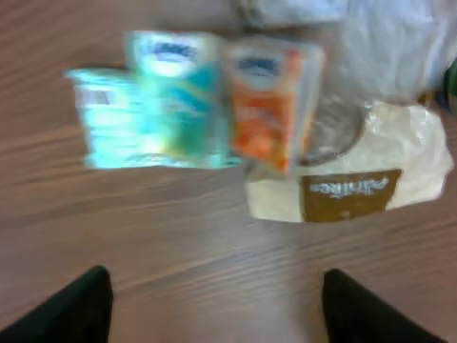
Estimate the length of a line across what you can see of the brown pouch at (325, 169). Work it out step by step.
Physical size ≈ 14.1 cm
Endpoints: (247, 188), (445, 142)
Apparent size = √((445 - 247)² + (188 - 142)²) = 203 px
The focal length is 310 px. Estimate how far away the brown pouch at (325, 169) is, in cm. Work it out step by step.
Distance from the camera = focal length × physical size / apparent size = 310 × 14.1 / 203 = 21.5 cm
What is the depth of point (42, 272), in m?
0.32
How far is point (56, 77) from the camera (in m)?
0.23
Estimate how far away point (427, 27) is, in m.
0.16
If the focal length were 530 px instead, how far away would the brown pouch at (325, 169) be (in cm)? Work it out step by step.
Distance from the camera = focal length × physical size / apparent size = 530 × 14.1 / 203 = 36.8 cm
